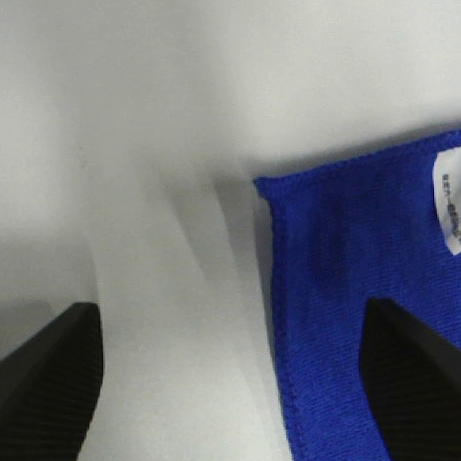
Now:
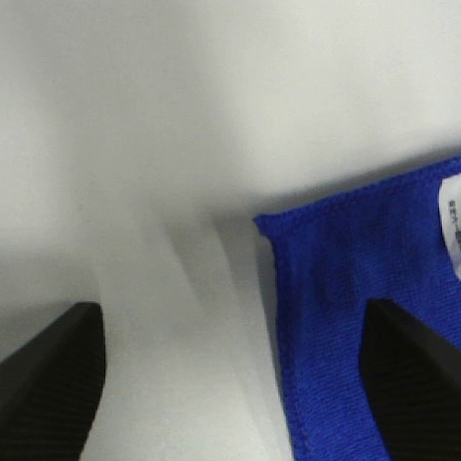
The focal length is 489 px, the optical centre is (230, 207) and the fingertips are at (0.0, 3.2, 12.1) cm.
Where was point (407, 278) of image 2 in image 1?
[399, 248]
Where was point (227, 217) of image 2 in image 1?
[226, 179]
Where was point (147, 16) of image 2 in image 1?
out of view
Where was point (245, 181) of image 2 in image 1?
[245, 146]
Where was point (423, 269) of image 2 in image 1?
[415, 240]
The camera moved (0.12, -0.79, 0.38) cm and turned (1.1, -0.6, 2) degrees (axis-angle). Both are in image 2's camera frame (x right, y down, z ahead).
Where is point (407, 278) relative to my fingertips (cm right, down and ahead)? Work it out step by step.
Match in image 1: (399, 248)
Lens distortion: small
Without the rotation = (399, 248) rotated by (-1.1, 0.6, -2) degrees = (407, 252)
Disparity in y = 252 - 278 = -26 px
Pixels from centre = 252 - 207 = 45 px
Depth = (focal length * move down - pixels from centre * move ahead) / disparity = (489 * (-0.79) - 45 * 0.38) / (-26) = (-386.31 - 17.1) / (-26) = -403.41 / (-26) = 15.5 cm
Right of the camera = (x - centre x) * depth / focal length = (407 - 230) * 15.5 / 489 = 5.6 cm
Down from the camera = (y - centre y) * depth / focal length = (278 - 207) * 15.5 / 489 = 2.3 cm
From the fingertips = (right, down, depth) - fingertips = (5.6, 2.3, 15.5) - (0.0, 3.2, 12.1) = (5.6, -0.9, 3.4) cm
Is that point where the fingertips would close? no
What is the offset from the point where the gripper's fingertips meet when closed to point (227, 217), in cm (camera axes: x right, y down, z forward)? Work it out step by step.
Match in image 1: (226, 179)
Lens distortion: small
Without the rotation = (226, 179) rotated by (-1.1, 0.6, -2) degrees = (230, 188)
Disparity in y = 188 - 217 = -29 px
Pixels from centre = 188 - 207 = -19 px
Depth = (focal length * move down - pixels from centre * move ahead) / disparity = (489 * (-0.79) - (-19) * 0.38) / (-29) = (-386.31 - (-7.22)) / (-29) = -379.09 / (-29) = 13.1 cm
Right of the camera = (x - centre x) * depth / focal length = (227 - 230) * 13.1 / 489 = -0.1 cm
Down from the camera = (y - centre y) * depth / focal length = (217 - 207) * 13.1 / 489 = 0.3 cm
From the fingertips = (right, down, depth) - fingertips = (-0.1, 0.3, 13.1) - (0.0, 3.2, 12.1) = (-0.1, -2.9, 1.0) cm
Is that point where the fingertips would close? no
